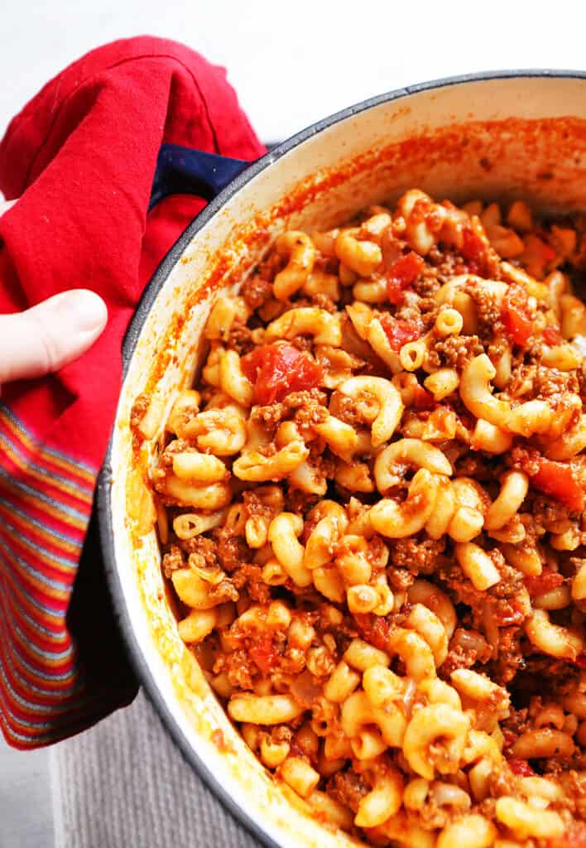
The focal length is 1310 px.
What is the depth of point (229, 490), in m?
0.42
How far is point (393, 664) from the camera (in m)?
0.40
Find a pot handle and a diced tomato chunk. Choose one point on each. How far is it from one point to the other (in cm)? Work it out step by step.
Pot handle: pixel (192, 173), depth ≈ 43.4 cm
Diced tomato chunk: pixel (280, 372), depth ≈ 41.7 cm
Difference in the image plane ≈ 7.3 cm
Depth difference = 43.4 - 41.7 = 1.7 cm
Distance = √(difference in the image plane² + depth difference²) = √(7.3² + 1.7²) = 7.5 cm
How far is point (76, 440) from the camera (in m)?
0.38
